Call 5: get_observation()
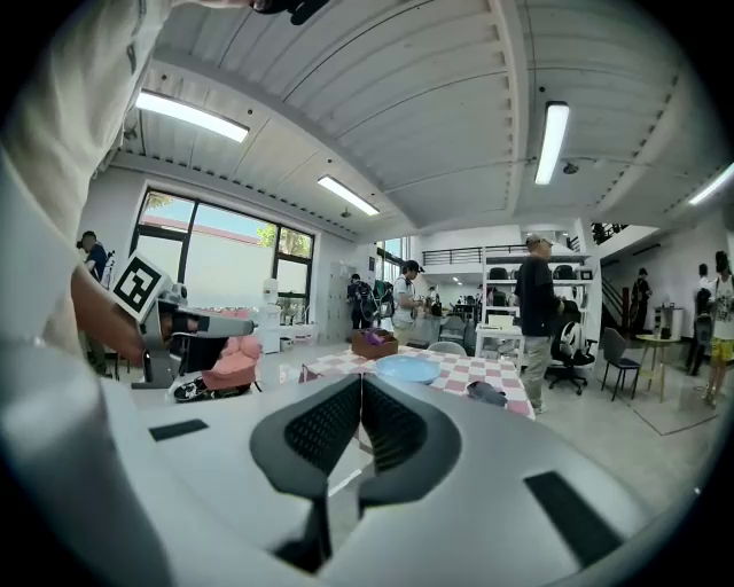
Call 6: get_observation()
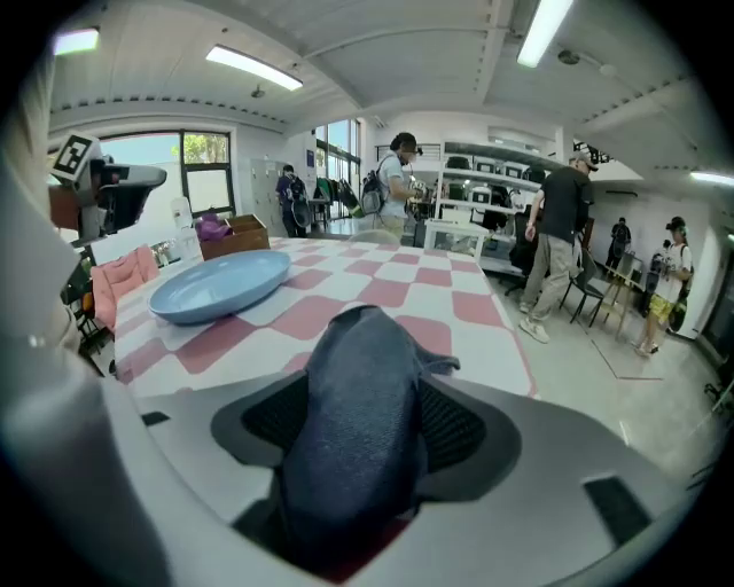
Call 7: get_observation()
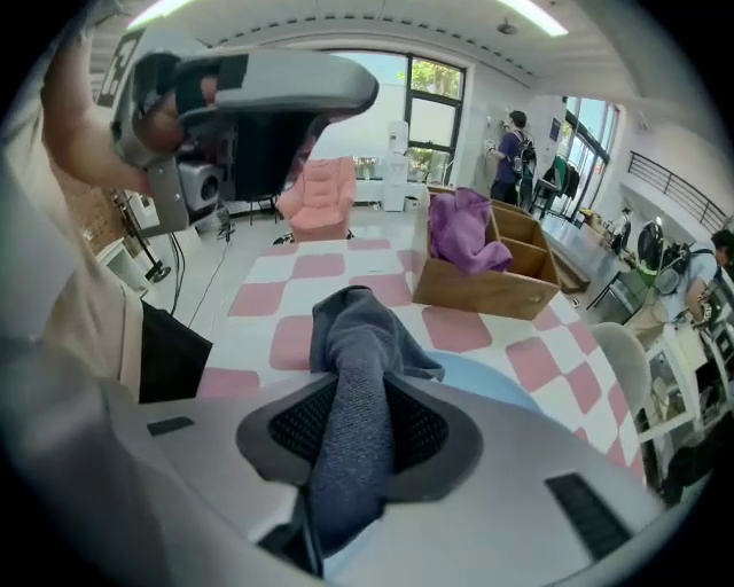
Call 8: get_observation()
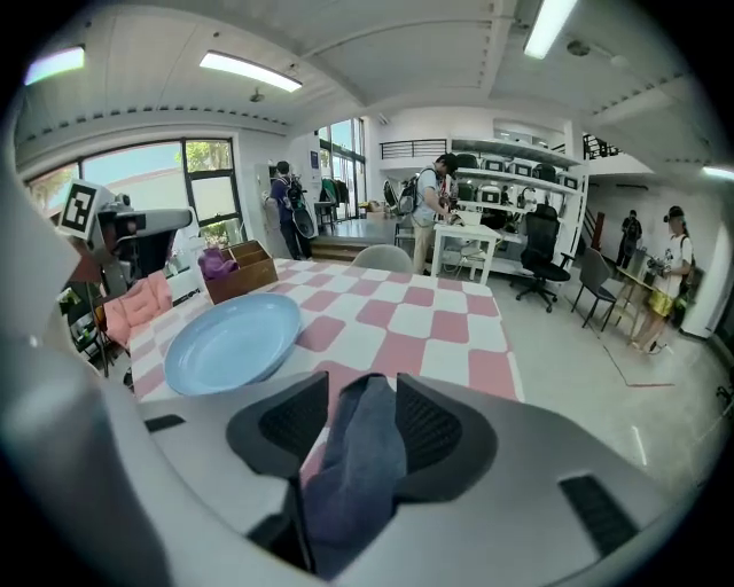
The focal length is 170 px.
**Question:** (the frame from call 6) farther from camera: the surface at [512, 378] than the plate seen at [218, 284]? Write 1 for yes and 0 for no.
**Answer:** 0

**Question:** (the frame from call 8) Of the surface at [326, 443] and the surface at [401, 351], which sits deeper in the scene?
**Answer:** the surface at [401, 351]

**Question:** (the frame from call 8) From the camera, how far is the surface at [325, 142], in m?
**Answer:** roughly 4.20 m

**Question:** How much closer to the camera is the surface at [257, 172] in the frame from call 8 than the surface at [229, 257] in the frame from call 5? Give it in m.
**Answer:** 0.43 m

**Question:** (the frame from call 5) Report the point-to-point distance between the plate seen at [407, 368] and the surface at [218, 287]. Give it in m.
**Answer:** roughly 3.43 m

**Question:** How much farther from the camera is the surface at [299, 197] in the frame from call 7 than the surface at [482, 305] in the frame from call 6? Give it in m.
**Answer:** 1.26 m

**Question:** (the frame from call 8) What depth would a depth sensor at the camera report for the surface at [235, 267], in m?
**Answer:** roughly 0.40 m

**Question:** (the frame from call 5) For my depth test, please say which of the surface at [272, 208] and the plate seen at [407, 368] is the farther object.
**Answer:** the surface at [272, 208]

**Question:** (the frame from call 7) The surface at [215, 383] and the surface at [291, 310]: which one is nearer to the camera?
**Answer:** the surface at [215, 383]

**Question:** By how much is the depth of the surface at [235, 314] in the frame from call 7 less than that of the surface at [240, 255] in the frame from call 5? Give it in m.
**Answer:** 2.69 m

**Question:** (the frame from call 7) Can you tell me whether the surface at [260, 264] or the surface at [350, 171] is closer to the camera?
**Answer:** the surface at [260, 264]

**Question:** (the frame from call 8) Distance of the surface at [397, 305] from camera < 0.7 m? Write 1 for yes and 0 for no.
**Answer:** 1

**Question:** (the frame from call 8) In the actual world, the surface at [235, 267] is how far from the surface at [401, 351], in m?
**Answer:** roughly 0.45 m

